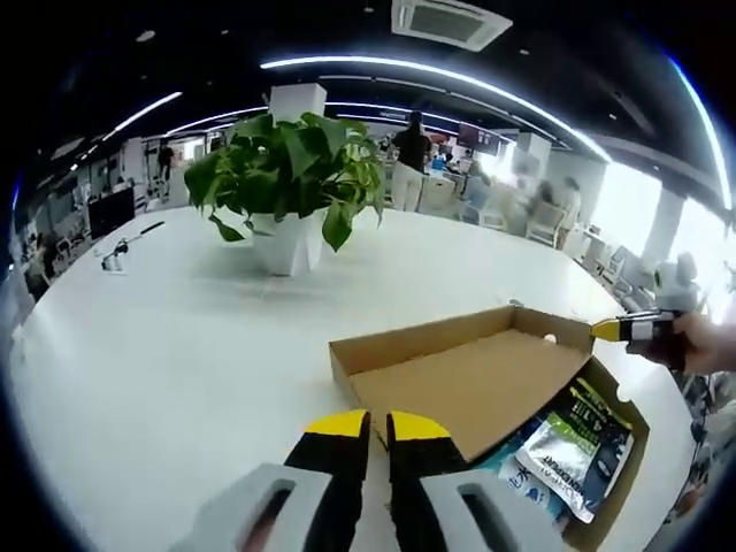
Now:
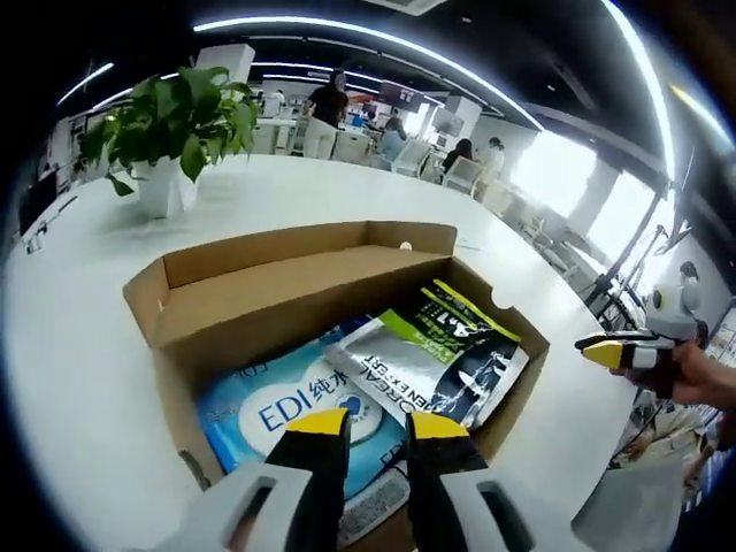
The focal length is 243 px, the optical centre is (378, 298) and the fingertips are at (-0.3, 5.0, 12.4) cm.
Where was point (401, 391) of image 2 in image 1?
[565, 480]
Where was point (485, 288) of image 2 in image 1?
[613, 384]
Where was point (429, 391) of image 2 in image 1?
[581, 478]
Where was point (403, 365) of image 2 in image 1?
[566, 460]
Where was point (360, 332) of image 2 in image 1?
[537, 436]
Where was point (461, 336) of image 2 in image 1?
[597, 430]
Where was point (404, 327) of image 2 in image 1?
[564, 427]
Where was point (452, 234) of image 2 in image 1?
[589, 330]
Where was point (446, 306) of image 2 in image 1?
[588, 404]
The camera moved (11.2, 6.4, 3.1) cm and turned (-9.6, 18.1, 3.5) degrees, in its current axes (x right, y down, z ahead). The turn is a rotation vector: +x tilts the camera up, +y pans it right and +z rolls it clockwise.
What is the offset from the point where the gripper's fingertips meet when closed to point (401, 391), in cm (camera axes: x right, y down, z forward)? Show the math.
Same point in image 1: (565, 480)
Lens distortion: too large to triangulate
Depth by eye ≈ 15.9 cm
Right of the camera ≈ 1.6 cm
Down from the camera ≈ 6.4 cm
Offset = (right, down, depth) - fingertips = (1.6, 6.4, 15.9) - (-0.3, 5.0, 12.4) = (1.9, 1.4, 3.5) cm
Between the fingers? no
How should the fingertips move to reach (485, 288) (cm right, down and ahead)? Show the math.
Same point in image 1: (613, 384)
Lens distortion: too large to triangulate
Depth by eye ≈ 24.6 cm
Right of the camera ≈ 11.7 cm
Down from the camera ≈ -1.1 cm
Offset = (right, down, depth) - fingertips = (11.7, -1.1, 24.6) - (-0.3, 5.0, 12.4) = (12.0, -6.1, 12.2) cm
Between the fingers? no
